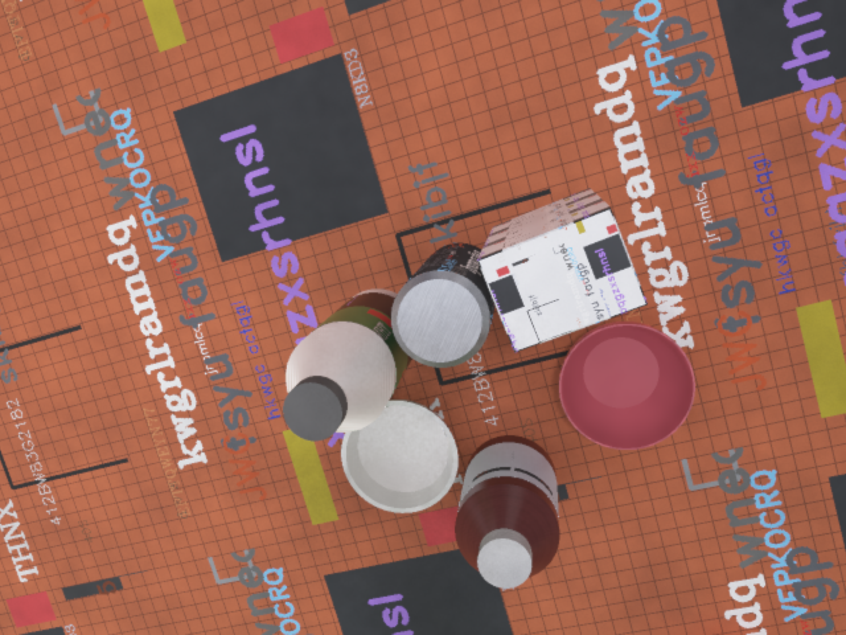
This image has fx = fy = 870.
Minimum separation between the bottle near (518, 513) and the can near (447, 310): 8.5 centimetres
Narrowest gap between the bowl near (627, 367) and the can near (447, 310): 5.4 centimetres
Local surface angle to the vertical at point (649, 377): 90 degrees
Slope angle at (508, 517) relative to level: 54 degrees
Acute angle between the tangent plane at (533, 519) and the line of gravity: 36 degrees
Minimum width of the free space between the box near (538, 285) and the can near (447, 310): 0.7 centimetres
